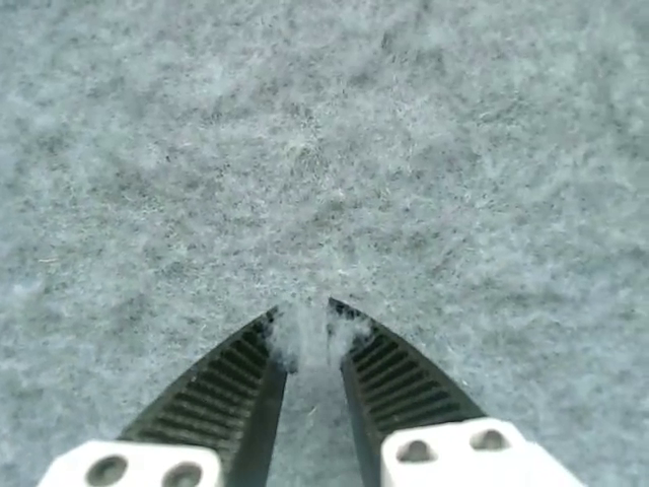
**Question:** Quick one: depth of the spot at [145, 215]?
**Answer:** about 14.6 cm

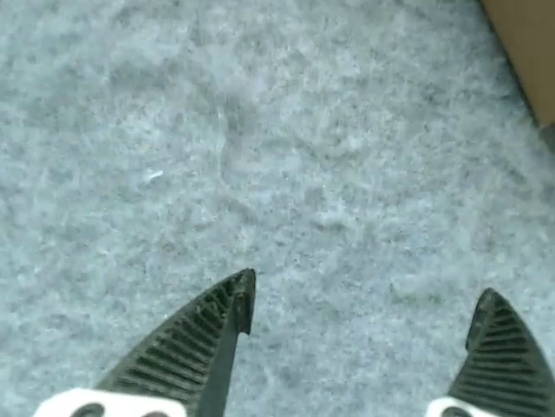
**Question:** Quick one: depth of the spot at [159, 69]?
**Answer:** about 15.0 cm

